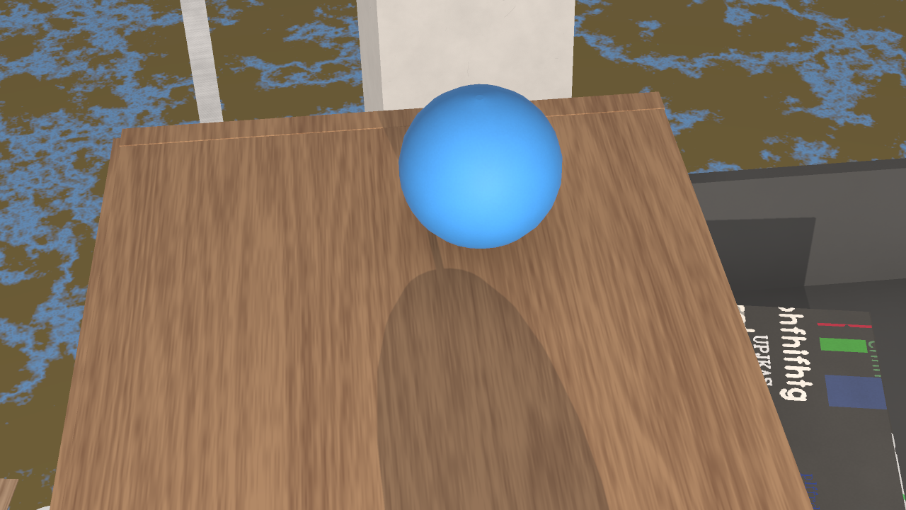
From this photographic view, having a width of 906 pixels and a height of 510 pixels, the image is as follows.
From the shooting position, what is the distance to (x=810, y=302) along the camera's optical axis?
2.331 ft

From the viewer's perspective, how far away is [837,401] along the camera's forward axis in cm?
55.2

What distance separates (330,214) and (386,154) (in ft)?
0.162

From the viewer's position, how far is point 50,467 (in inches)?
76.87

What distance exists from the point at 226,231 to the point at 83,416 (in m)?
0.114

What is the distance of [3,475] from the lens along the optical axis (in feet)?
6.372

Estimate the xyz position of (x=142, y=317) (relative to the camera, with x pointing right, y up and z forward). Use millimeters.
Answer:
(-123, -25, 557)

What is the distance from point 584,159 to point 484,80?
1290 millimetres

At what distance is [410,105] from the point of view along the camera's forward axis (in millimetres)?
1908

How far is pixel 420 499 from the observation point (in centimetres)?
48.1

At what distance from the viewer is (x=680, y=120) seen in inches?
101.45

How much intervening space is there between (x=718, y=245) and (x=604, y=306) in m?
0.161

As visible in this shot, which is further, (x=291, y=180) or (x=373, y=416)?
(x=291, y=180)

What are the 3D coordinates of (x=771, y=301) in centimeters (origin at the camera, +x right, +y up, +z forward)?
(16.1, -2.3, 71.2)

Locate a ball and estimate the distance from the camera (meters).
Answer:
(480, 166), 0.540 meters

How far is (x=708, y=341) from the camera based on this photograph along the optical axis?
539 millimetres

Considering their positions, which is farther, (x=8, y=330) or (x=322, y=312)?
(x=8, y=330)

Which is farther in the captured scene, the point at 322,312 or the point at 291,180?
the point at 291,180
